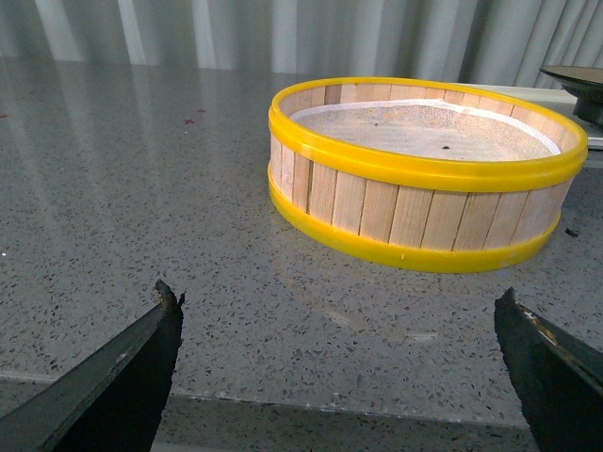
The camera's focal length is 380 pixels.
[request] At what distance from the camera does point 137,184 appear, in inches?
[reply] 11.8 inches
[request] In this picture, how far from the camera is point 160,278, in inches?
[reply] 8.1 inches
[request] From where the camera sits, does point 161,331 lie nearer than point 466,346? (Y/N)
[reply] Y
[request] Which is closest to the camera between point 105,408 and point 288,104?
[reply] point 105,408
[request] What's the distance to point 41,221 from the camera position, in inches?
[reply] 9.8 inches
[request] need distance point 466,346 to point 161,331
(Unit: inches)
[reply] 5.7 inches
